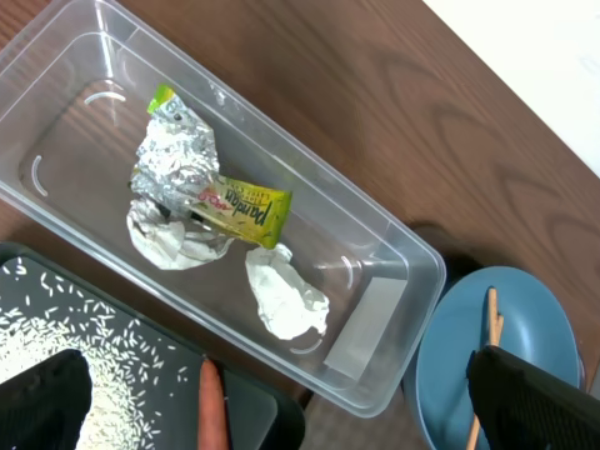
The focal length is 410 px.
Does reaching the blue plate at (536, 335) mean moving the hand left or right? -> I'm going with right.
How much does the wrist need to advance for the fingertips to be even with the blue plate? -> Around 262 mm forward.
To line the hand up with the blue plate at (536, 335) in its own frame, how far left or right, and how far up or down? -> You'd move 276 mm right and 220 mm down.
